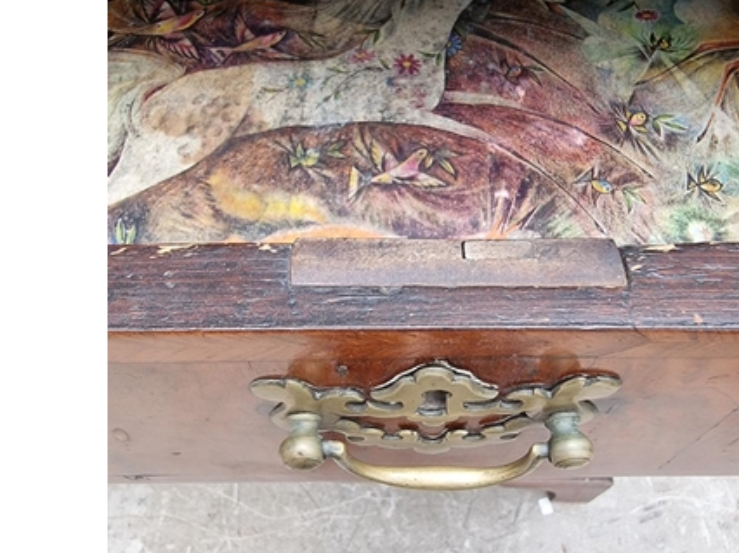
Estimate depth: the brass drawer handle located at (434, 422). 425 mm
